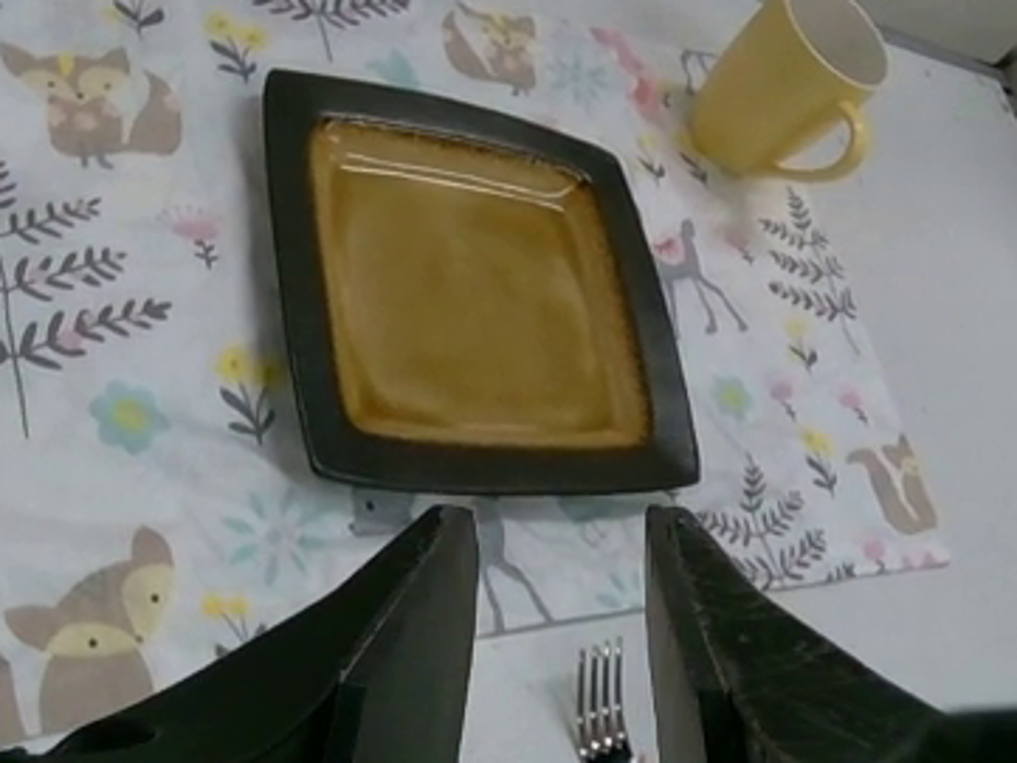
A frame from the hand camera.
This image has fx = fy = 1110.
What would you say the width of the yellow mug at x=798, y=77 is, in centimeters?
9.6 centimeters
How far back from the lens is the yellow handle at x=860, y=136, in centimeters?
64.9 centimeters
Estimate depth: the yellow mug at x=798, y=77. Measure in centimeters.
60.0 centimeters
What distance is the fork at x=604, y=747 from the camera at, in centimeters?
44.7 centimeters
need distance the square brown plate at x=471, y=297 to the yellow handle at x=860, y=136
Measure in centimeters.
27.8 centimeters
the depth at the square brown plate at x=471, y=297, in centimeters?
50.6 centimeters
